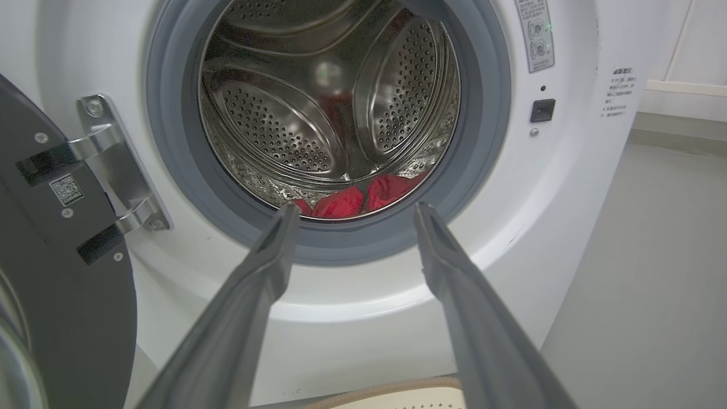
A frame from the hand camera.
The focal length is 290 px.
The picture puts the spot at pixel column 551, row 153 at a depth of 32 cm.
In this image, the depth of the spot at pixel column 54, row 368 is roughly 21 cm.
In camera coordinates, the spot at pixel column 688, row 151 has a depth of 110 cm.
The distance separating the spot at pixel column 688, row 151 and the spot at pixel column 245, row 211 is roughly 164 cm.
